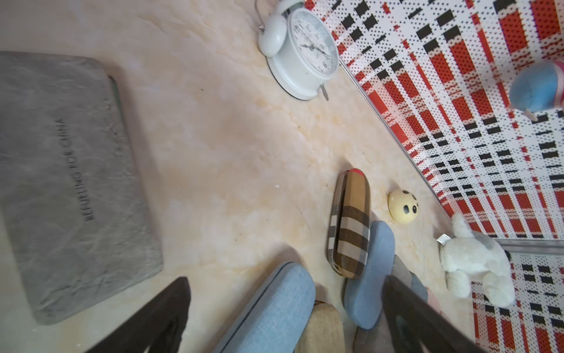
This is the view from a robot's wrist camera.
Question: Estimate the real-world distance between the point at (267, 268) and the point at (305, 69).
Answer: ~24.9 centimetres

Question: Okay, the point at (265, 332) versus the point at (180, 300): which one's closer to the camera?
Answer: the point at (180, 300)

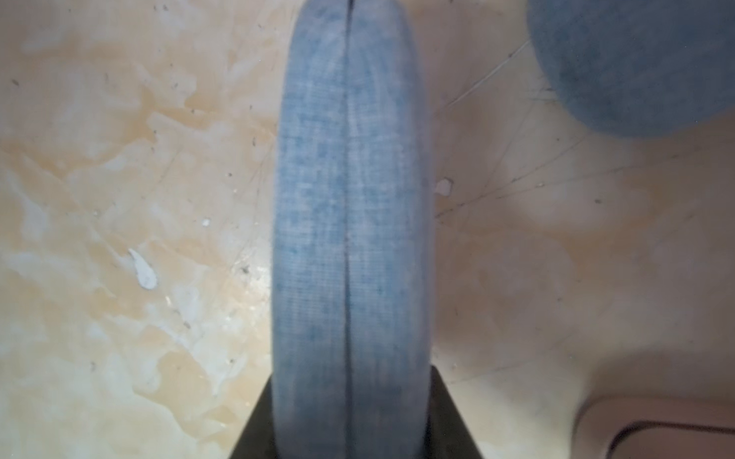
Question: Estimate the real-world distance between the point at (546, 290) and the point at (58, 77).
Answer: ~19.9 centimetres

